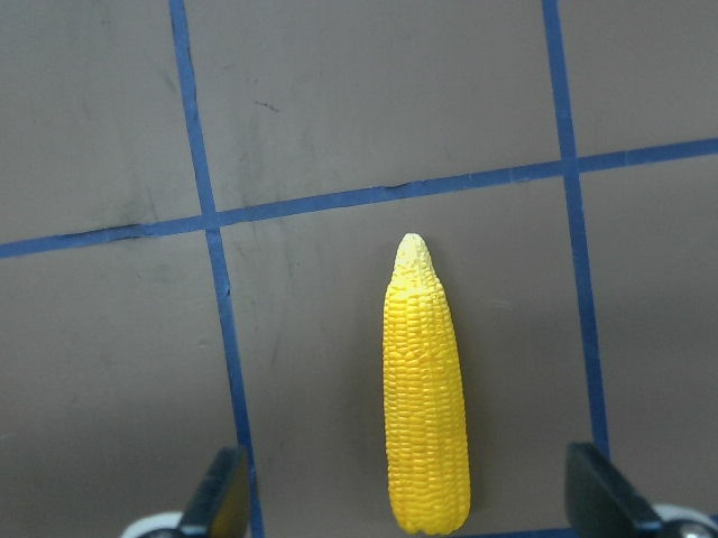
The z-distance from the camera to point (x=495, y=211) is 34 cm.
The distance from the camera to point (x=98, y=388) is 37 cm.
From where the picture was taken, point (x=39, y=257) is about 37 cm away.
Measured from the camera, the closer of point (x=107, y=216) and point (x=224, y=472) is point (x=224, y=472).
Point (x=305, y=398) appears at a camera distance of 36 cm.
The distance from the camera to point (x=119, y=362) is 37 cm.
The Euclidean distance from point (x=224, y=472) to point (x=98, y=388) measures 29 cm.
